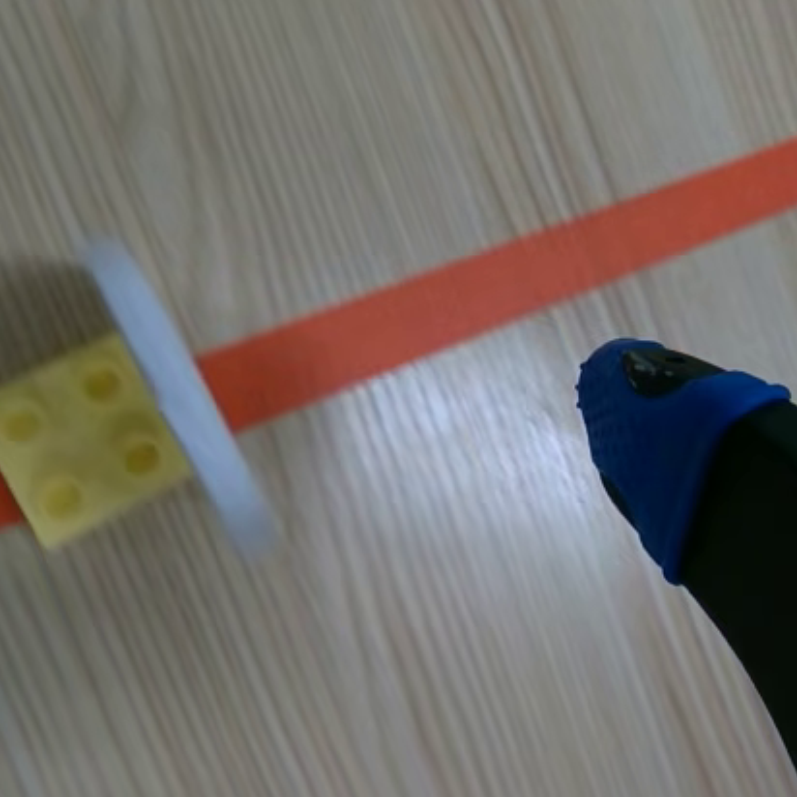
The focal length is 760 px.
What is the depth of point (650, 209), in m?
0.222
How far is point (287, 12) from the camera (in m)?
0.190
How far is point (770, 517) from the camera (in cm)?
8.0
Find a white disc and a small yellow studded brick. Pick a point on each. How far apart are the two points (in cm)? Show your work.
White disc: pixel (153, 339), depth ≈ 17.5 cm
Small yellow studded brick: pixel (76, 434), depth ≈ 16.2 cm
Difference across the image ≈ 2.4 cm
Depth difference = 17.5 - 16.2 = 1.3 cm
Straight-line distance = √(difference across the image² + depth difference²) = √(2.4² + 1.3²) = 2.7 cm
